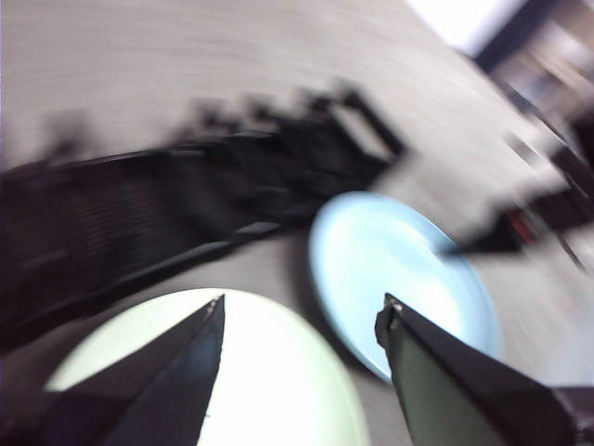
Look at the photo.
In the wrist-mounted camera's picture, how far above or below the tool's aim does the green plate at 279,373 appear? down: 14.3 centimeters
What's the forward offset of the blue plate at 390,261 from the fingertips along the tool axis? 28.5 centimeters
what's the side-to-side gap from the fingers to the blurred rack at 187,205 left: 9.8 centimeters
gripper to the blue plate at 390,261: go left or go right? right
How much approach distance remains between the fingertips and the blurred rack? 22.0 centimeters
